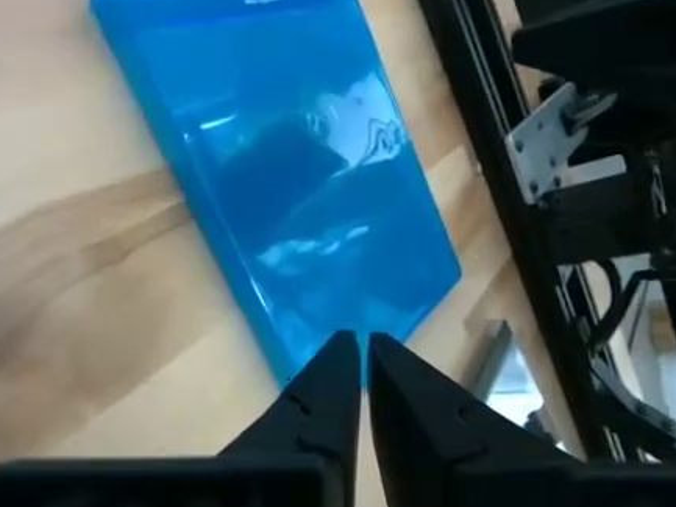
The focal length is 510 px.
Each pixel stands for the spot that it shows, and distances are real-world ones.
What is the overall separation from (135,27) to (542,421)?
33.4 cm

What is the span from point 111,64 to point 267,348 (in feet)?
0.364

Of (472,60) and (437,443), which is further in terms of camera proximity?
(472,60)

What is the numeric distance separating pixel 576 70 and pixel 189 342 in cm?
17.2

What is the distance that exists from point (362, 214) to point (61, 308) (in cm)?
13.3

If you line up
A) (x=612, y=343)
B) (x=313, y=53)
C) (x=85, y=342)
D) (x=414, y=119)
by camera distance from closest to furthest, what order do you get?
1. (x=85, y=342)
2. (x=313, y=53)
3. (x=414, y=119)
4. (x=612, y=343)

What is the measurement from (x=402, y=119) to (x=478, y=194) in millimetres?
104

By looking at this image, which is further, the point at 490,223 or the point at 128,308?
the point at 490,223

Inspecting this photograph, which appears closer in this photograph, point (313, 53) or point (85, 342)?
point (85, 342)

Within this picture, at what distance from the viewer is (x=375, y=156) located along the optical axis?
0.809 feet

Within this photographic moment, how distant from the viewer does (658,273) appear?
1.111 feet

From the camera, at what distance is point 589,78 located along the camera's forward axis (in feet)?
0.629

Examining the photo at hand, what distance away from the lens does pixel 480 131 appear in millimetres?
347

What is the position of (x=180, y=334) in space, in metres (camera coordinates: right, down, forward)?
(-0.052, 0.027, 0.165)

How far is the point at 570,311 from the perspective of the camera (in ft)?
1.248

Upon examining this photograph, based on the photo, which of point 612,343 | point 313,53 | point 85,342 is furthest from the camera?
point 612,343

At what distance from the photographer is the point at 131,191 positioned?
0.161 meters

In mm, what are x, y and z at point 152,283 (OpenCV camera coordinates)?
(-60, 10, 161)

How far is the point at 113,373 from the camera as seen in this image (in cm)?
14.6

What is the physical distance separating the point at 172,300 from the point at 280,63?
107 millimetres

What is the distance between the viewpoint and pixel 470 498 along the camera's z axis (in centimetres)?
5.3

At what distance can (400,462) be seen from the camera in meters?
0.078

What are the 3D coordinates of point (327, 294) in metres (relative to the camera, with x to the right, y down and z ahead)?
(-0.005, 0.017, 0.207)
